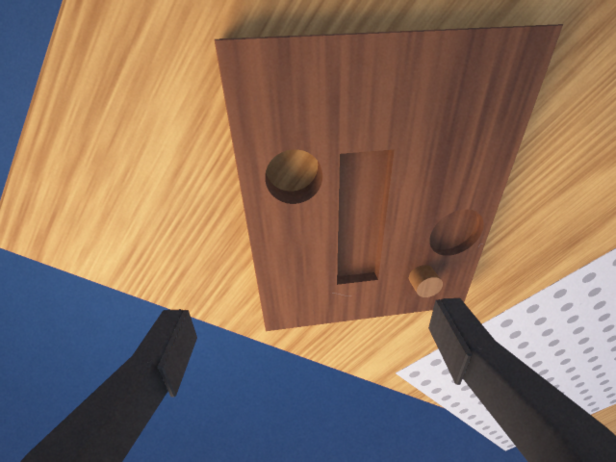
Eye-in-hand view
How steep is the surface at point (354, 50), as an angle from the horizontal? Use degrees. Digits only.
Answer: 0
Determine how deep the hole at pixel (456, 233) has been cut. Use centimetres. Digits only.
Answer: 0.6
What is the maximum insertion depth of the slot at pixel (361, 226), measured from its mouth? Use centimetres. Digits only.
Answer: 0.7
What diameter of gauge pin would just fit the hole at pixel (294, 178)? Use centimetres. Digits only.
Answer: 2.8
